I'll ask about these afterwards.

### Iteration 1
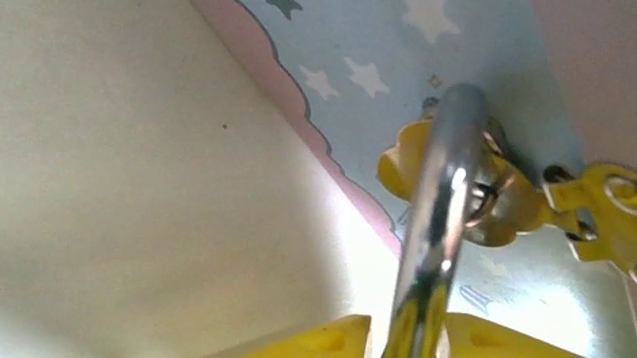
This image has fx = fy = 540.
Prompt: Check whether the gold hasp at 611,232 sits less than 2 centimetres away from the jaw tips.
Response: no

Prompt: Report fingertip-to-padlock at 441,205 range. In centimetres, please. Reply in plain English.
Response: Looks like 5 centimetres.


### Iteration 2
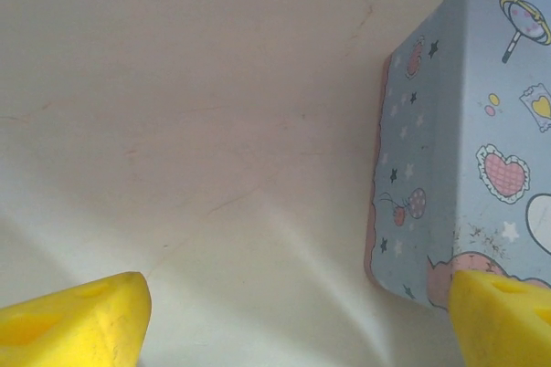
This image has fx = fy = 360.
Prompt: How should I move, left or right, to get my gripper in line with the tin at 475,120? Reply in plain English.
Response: For the tin at 475,120, it's right.


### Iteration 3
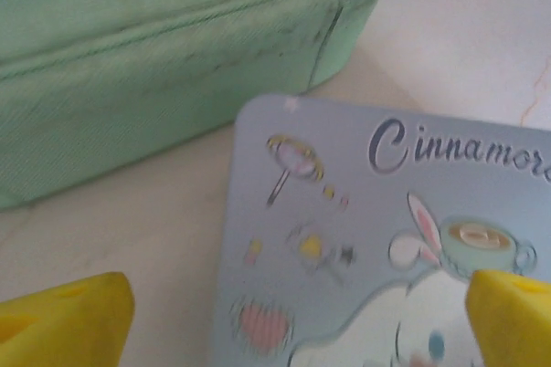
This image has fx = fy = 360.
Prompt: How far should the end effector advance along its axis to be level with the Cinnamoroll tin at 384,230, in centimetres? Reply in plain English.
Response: 3 centimetres in the pointing direction.

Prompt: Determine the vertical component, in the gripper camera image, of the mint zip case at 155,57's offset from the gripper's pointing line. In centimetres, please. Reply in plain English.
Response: It's 5 centimetres up.

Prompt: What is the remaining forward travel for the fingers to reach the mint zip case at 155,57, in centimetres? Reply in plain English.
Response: 6 centimetres more.


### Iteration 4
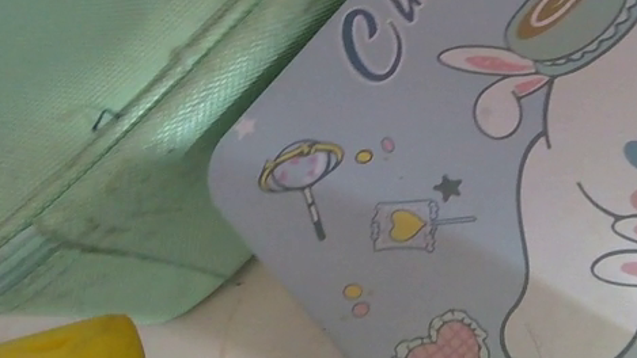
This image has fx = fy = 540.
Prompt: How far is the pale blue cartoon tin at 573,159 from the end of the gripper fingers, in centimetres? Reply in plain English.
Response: Distance is 5 centimetres.

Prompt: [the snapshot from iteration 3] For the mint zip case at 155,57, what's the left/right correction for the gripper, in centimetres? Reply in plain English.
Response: That's 5 centimetres to the left.

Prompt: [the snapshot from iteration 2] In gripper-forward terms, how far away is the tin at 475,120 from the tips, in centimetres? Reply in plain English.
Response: 4 centimetres more.

